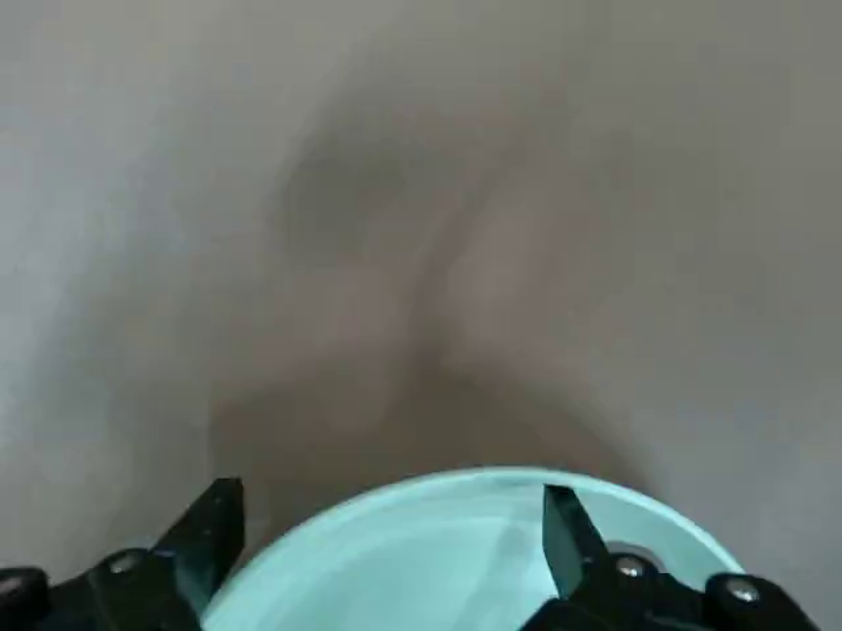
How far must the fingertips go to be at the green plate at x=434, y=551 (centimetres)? 2.2 centimetres
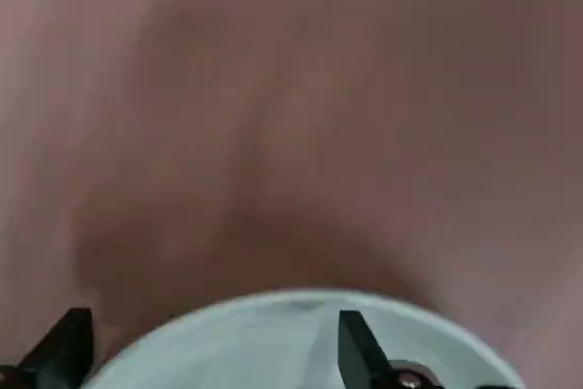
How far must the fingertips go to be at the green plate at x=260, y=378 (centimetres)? 2.9 centimetres
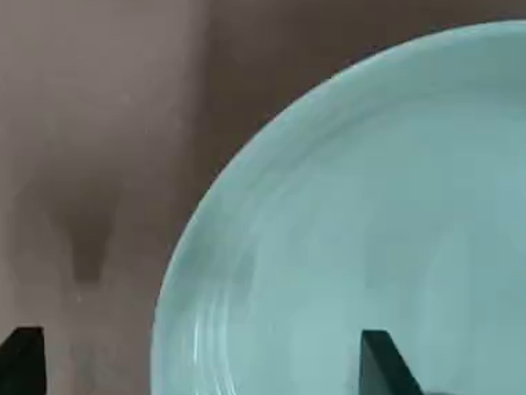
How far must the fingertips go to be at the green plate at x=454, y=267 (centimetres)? 8.1 centimetres
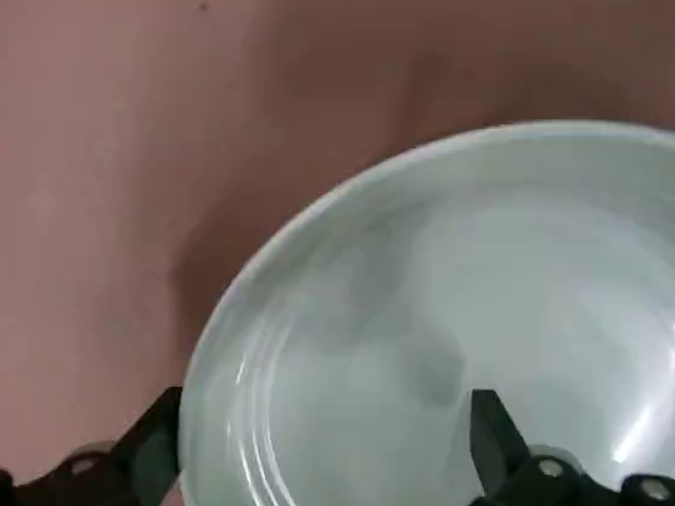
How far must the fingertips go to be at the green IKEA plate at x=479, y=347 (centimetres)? 5.0 centimetres
